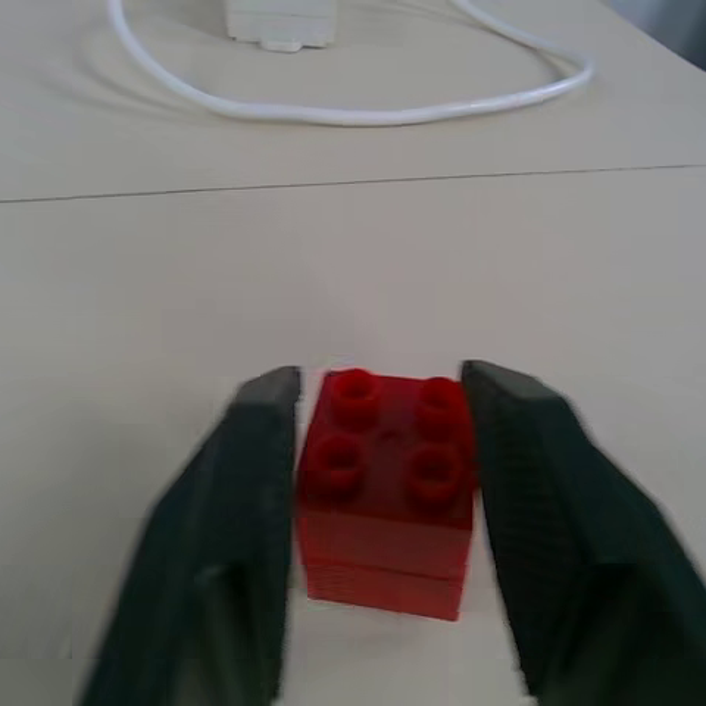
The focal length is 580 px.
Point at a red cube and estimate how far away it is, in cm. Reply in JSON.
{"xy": [386, 486], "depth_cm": 9.3}
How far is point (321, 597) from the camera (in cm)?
11.5
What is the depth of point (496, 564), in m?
0.08
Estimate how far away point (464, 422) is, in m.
0.10
